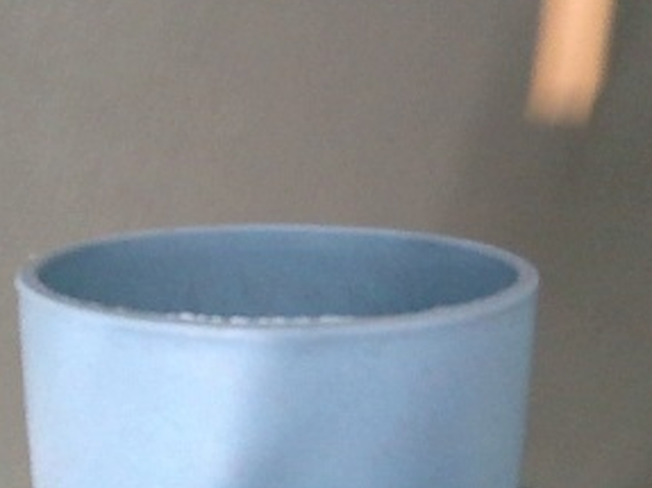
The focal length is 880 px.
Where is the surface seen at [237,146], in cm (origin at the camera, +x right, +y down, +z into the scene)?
(-5.4, -5.9, 53.3)

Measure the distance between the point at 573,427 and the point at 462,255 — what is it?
1.743ft

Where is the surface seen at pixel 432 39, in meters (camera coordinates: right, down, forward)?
(0.059, -0.113, 0.484)

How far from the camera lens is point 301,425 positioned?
10.2cm

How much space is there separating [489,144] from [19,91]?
0.282m

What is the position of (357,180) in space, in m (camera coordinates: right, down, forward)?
(0.020, -0.039, 0.541)

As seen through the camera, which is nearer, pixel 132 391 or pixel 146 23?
pixel 132 391

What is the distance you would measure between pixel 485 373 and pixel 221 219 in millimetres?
463

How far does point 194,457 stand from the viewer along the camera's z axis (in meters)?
0.105

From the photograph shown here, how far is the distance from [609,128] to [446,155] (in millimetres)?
96

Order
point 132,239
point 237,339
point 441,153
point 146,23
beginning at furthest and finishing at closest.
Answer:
point 441,153 → point 146,23 → point 132,239 → point 237,339

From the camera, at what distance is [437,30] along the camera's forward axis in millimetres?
481

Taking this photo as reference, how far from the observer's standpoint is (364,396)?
10.3cm

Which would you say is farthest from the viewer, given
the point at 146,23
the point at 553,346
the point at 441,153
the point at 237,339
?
the point at 553,346

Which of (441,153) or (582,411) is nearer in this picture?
(441,153)

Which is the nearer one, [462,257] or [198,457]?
[198,457]

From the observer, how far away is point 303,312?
183 millimetres

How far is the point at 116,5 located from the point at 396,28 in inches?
6.12

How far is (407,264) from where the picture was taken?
0.174m

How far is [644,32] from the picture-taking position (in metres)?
0.473

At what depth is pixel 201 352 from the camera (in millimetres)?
101

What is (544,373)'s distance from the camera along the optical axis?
0.627 metres

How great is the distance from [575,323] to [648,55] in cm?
19.6
